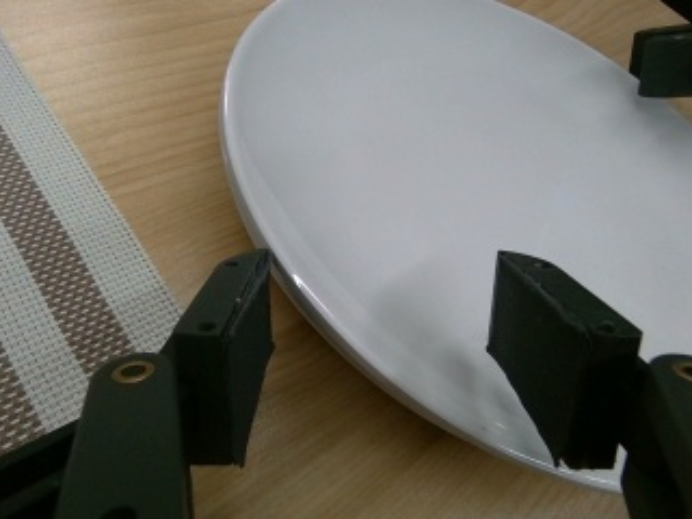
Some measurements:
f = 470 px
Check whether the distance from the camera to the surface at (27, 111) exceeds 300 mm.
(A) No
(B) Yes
A
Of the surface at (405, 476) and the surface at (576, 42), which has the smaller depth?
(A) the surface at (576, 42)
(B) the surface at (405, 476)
B
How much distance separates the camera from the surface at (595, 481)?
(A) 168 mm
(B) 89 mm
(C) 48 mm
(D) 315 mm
B
